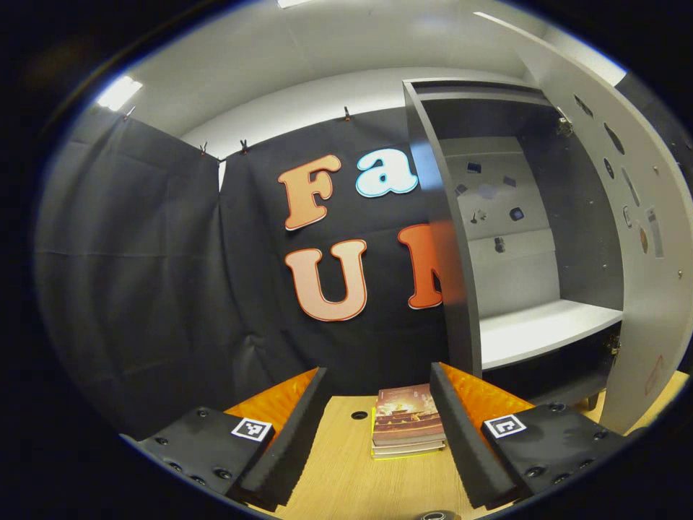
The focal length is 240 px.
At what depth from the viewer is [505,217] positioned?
21.93 inches

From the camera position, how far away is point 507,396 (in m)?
0.07

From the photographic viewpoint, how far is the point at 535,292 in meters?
0.51

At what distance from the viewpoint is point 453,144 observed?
608mm

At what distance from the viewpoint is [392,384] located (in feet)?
2.39

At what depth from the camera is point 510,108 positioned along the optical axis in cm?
34.5

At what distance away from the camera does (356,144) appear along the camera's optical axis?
849mm

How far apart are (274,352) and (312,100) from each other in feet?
5.36

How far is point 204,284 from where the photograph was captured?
0.73m

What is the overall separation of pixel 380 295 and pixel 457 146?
0.63 meters

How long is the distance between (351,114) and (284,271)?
911 mm

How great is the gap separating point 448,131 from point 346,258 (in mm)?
590

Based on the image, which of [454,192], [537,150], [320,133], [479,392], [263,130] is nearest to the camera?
[479,392]

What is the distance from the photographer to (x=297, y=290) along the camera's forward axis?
33.07 inches

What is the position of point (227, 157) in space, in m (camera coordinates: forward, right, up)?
(0.994, -0.655, 0.602)

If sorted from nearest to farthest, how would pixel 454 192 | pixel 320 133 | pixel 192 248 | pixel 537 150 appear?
pixel 454 192 < pixel 537 150 < pixel 192 248 < pixel 320 133

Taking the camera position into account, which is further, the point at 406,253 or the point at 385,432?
the point at 406,253

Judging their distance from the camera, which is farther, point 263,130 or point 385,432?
point 263,130

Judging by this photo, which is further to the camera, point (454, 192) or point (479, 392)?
point (454, 192)

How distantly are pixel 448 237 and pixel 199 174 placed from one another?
1020 millimetres

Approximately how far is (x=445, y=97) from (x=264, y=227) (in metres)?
0.82

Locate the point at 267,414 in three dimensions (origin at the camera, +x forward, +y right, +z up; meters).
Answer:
(0.082, -0.041, -0.082)

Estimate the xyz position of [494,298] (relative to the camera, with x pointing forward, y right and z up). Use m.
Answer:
(0.552, 0.420, -0.128)
